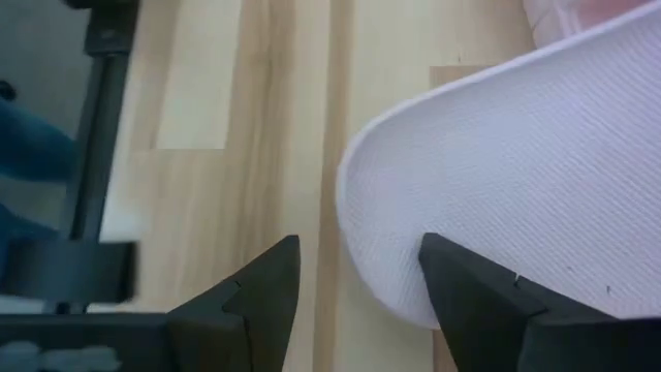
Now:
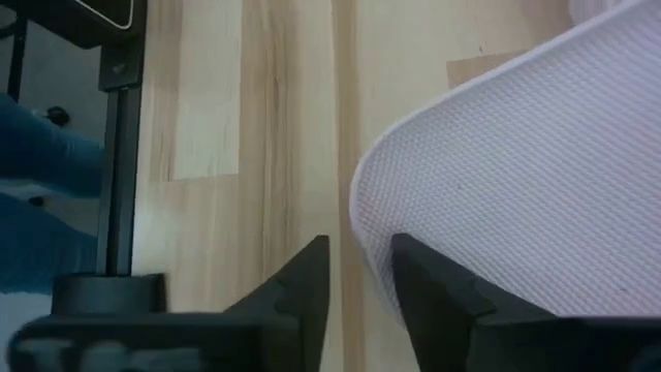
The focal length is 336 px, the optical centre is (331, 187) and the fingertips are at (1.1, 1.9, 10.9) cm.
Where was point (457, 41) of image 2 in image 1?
[438, 49]
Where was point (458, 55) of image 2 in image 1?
[438, 62]
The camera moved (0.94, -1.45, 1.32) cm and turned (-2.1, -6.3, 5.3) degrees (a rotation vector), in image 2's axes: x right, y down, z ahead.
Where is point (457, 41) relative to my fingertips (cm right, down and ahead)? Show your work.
Same point in image 1: (438, 49)
Lens distortion: small
Without the rotation = (438, 49) rotated by (2.1, 6.3, -5.3) degrees = (468, 17)
Disparity in y = 17 - 41 = -24 px
Pixels from centre = 17 - 187 = -170 px
Depth = (focal length * move down - pixels from centre * move ahead) / disparity = (336 * (-1.45) - (-170) * 1.32) / (-24) = (-487.2 - (-224.4)) / (-24) = -262.8 / (-24) = 11.0 cm
Right of the camera = (x - centre x) * depth / focal length = (457 - 331) * 11.0 / 336 = 4.1 cm
Down from the camera = (y - centre y) * depth / focal length = (41 - 187) * 11.0 / 336 = -4.8 cm
From the fingertips = (right, down, depth) - fingertips = (4.1, -4.8, 11.0) - (1.1, 1.9, 10.9) = (3.0, -6.7, 0.1) cm
Between the fingers? no
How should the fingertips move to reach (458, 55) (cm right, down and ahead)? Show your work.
Same point in image 1: (438, 62)
Lens distortion: small
Without the rotation = (438, 62) rotated by (2.1, 6.3, -5.3) degrees = (469, 31)
Disparity in y = 31 - 55 = -24 px
Pixels from centre = 31 - 187 = -156 px
Depth = (focal length * move down - pixels from centre * move ahead) / disparity = (336 * (-1.45) - (-156) * 1.32) / (-24) = (-487.2 - (-205.92)) / (-24) = -281.28 / (-24) = 11.7 cm
Right of the camera = (x - centre x) * depth / focal length = (458 - 331) * 11.7 / 336 = 4.4 cm
Down from the camera = (y - centre y) * depth / focal length = (55 - 187) * 11.7 / 336 = -4.6 cm
From the fingertips = (right, down, depth) - fingertips = (4.4, -4.6, 11.7) - (1.1, 1.9, 10.9) = (3.3, -6.5, 0.8) cm
Between the fingers? no
